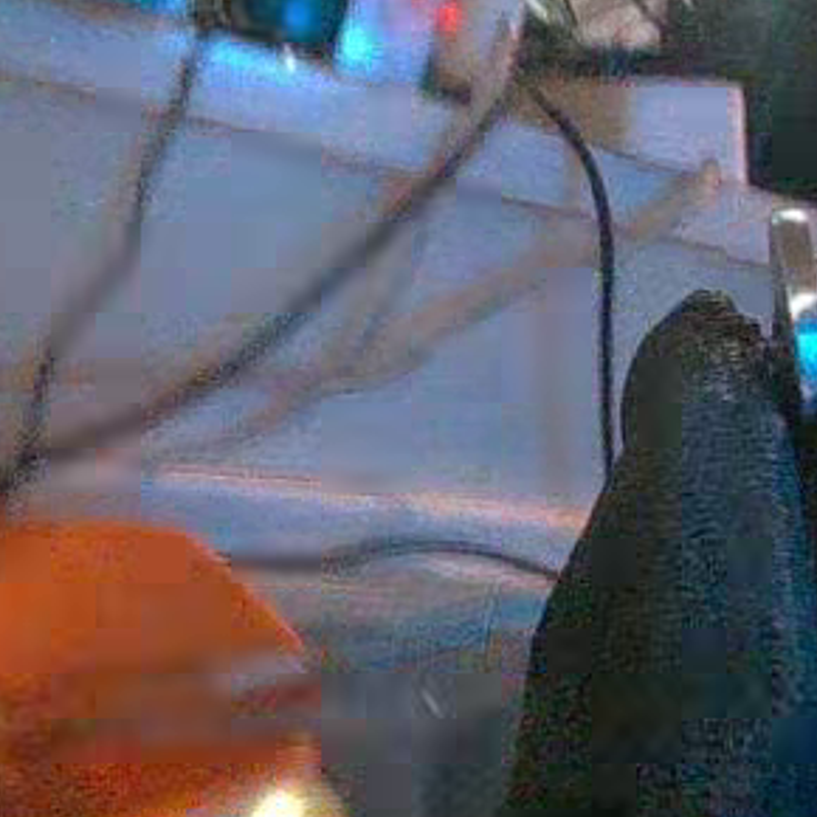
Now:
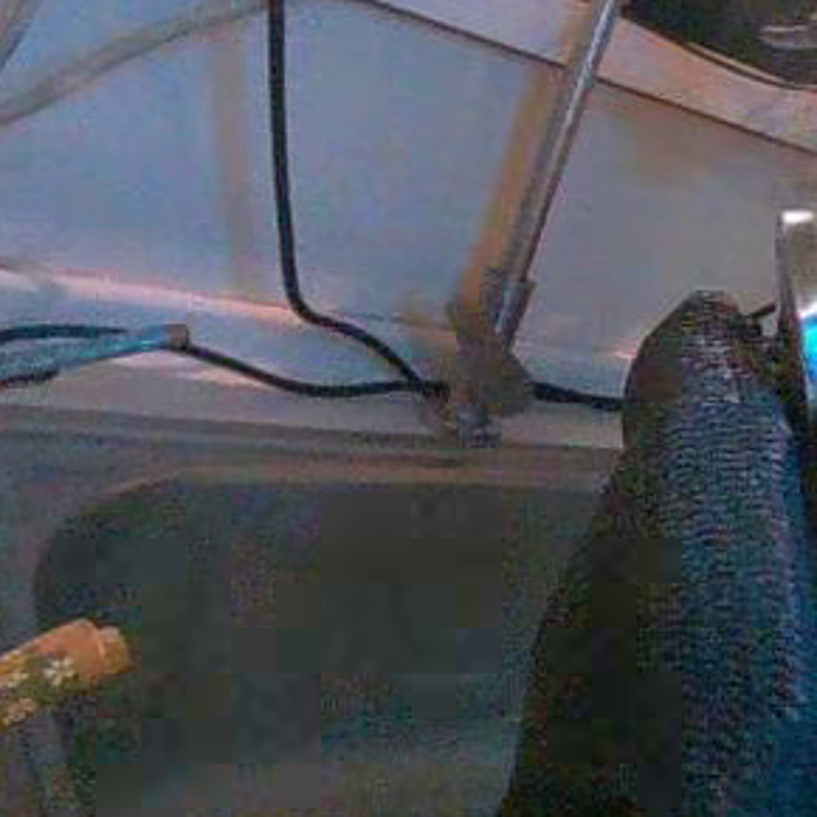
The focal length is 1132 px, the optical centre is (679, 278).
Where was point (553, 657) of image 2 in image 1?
on the gripper
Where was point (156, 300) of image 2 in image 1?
[491, 516]
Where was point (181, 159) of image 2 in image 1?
[514, 390]
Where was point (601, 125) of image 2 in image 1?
out of view
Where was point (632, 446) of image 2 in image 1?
on the gripper
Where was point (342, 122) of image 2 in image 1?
hidden
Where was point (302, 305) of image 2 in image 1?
hidden
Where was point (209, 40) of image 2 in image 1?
[539, 286]
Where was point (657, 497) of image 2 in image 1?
on the gripper
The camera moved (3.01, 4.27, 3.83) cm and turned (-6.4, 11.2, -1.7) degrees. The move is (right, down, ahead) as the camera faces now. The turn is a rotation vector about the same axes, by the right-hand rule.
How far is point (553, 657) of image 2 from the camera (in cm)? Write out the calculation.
In image 1: it moves with the camera, so can't triangulate
Depth by eye: about 6.5 cm
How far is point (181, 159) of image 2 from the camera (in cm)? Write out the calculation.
In image 1: (514, 390)
Lens distortion: small
Without the rotation = (514, 390) rotated by (6.4, -11.2, 1.7) degrees = (278, 257)
Parallax in y = 257 - 159 = 98 px
Pixels from centre = 257 - 278 = -21 px
Depth = (focal length * move down - pixels from centre * move ahead) / parallax = (1132 * 4.27 - (-21) * 3.83) / 98 = (4833.64 - (-80.43)) / 98 = 4914.07 / 98 = 50.1 cm
